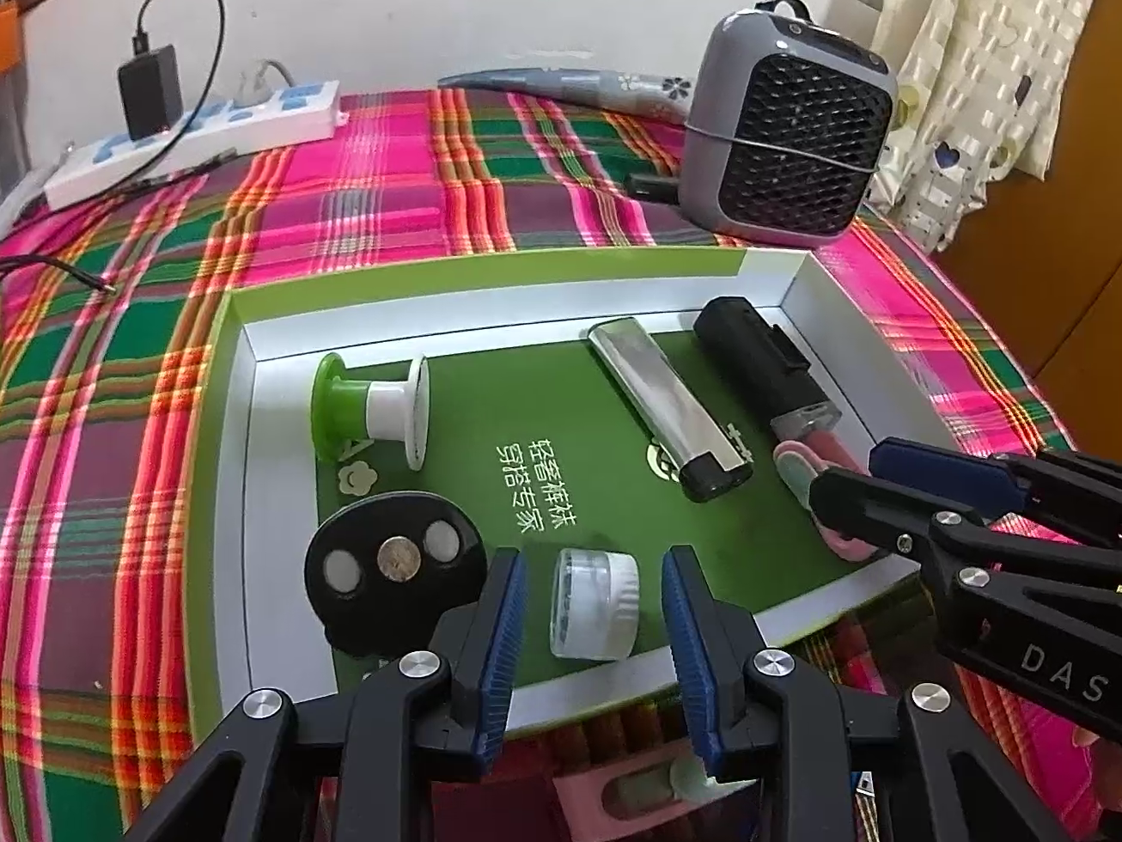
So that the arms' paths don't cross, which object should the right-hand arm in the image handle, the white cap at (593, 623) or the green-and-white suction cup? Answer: the white cap
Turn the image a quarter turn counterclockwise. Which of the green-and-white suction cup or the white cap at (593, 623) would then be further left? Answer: the green-and-white suction cup
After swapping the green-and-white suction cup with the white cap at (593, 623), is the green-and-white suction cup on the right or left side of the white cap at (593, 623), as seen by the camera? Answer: right
